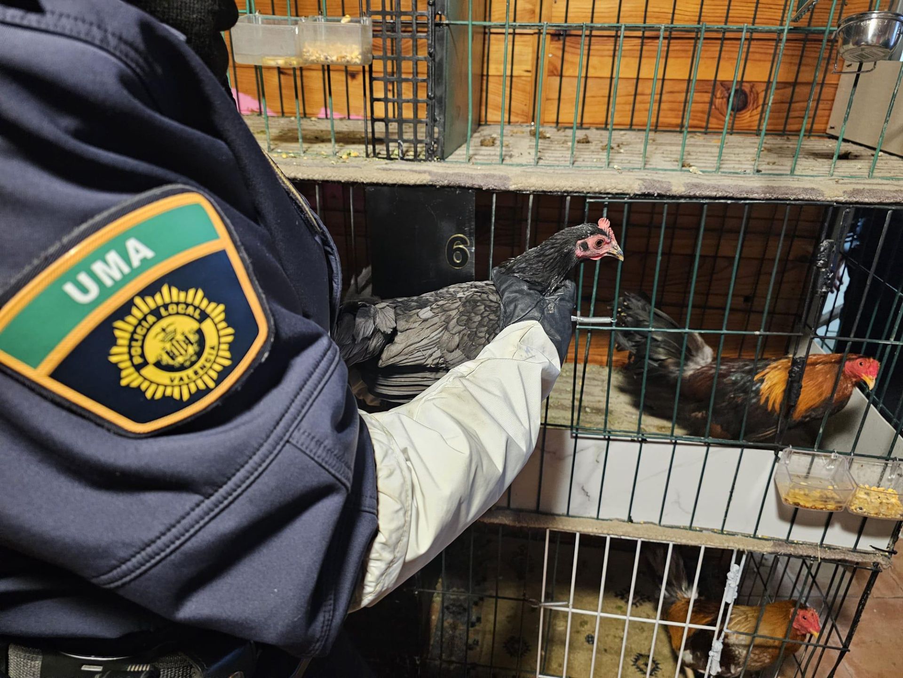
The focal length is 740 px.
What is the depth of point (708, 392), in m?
1.19
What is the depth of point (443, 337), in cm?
92.8
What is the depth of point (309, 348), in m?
0.47
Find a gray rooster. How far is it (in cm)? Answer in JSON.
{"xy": [449, 316], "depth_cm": 92.9}
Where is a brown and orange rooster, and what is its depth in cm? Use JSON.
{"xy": [731, 380], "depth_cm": 115.7}
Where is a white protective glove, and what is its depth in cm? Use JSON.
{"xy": [455, 453], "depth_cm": 56.0}
